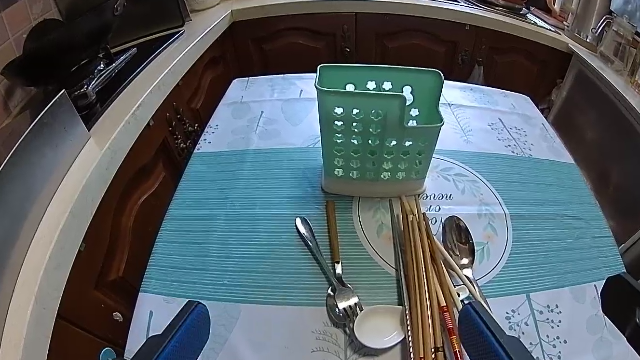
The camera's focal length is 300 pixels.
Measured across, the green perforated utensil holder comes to 12.2 centimetres.
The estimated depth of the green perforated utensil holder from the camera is 28.1 centimetres.
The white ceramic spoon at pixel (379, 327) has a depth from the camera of 26.1 centimetres.
